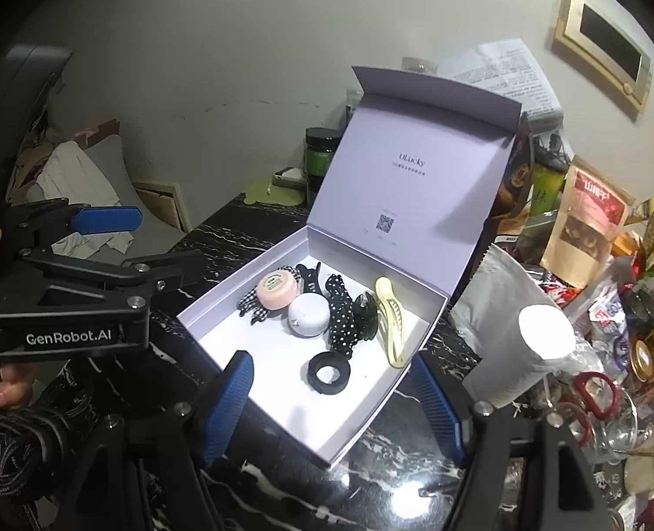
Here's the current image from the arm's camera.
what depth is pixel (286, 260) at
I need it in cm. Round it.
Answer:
38 cm
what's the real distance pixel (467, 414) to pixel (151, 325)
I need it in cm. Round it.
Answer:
39 cm
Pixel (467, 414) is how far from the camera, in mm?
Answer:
69 mm
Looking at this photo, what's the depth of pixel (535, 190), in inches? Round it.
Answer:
11 in
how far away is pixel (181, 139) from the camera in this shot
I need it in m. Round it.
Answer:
0.72 m
